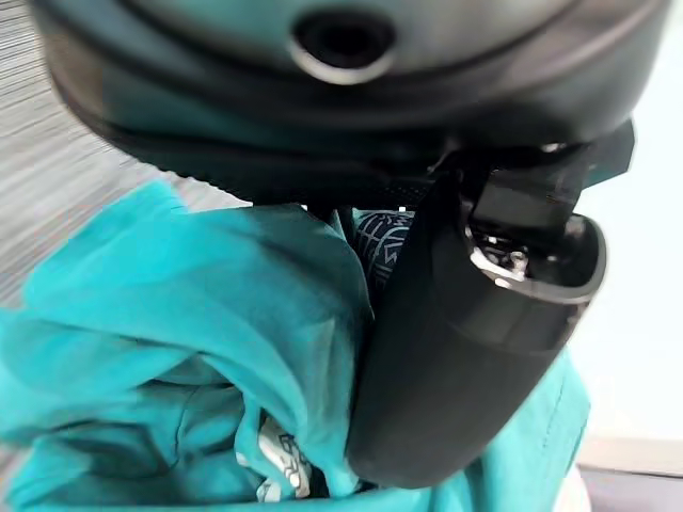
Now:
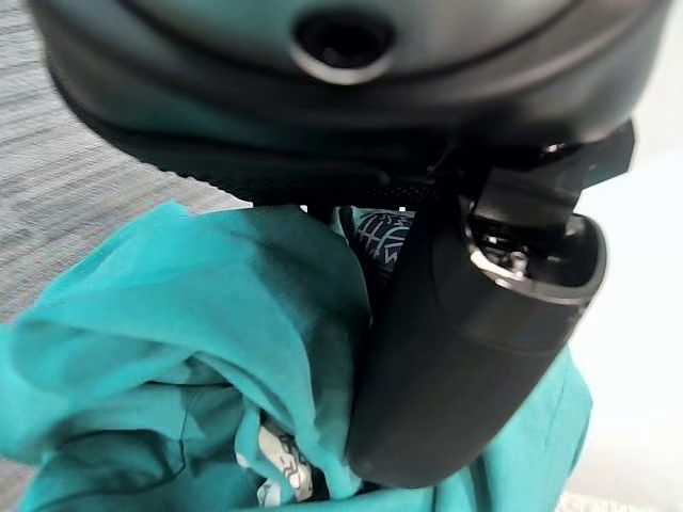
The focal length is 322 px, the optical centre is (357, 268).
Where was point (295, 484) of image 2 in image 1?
moved
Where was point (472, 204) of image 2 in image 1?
on the gripper
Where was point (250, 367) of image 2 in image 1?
moved
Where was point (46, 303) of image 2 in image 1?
moved
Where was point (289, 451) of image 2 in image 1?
moved
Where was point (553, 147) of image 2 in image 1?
on the gripper
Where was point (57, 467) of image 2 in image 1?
moved
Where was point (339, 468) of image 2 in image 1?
moved
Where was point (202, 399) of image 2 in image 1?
moved
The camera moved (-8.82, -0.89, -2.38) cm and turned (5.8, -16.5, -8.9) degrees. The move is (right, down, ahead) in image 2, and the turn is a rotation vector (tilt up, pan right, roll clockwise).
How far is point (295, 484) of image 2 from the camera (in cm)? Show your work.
Same point in image 1: it moved, so can't triangulate
Estimated depth ≈ 7.8 cm
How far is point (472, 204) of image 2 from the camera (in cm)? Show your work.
Same point in image 1: it moves with the camera, so can't triangulate
Estimated depth ≈ 6.3 cm
